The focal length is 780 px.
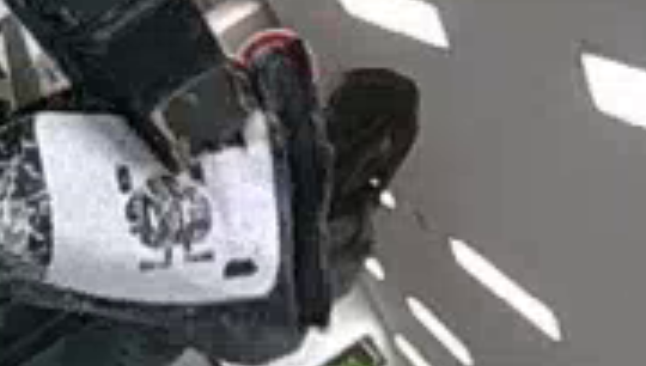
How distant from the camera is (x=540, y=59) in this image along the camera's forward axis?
3.623 meters

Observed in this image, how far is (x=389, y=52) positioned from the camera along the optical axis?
527.6cm

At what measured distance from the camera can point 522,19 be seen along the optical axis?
11.724 feet

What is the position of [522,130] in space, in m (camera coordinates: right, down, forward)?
(1.041, -0.273, 4.248)

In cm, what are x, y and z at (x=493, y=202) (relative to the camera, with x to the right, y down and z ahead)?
(109.4, 13.3, 519.6)

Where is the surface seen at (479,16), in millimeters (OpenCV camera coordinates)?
(753, -817, 3933)

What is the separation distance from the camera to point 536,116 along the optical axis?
3999 millimetres

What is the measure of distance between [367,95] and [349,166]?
15.8cm

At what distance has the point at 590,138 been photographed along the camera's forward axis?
143.74 inches

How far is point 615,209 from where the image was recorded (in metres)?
3.844

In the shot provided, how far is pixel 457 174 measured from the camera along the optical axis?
5.490m

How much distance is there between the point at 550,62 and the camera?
3.565 meters

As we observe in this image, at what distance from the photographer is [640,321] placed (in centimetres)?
433.5
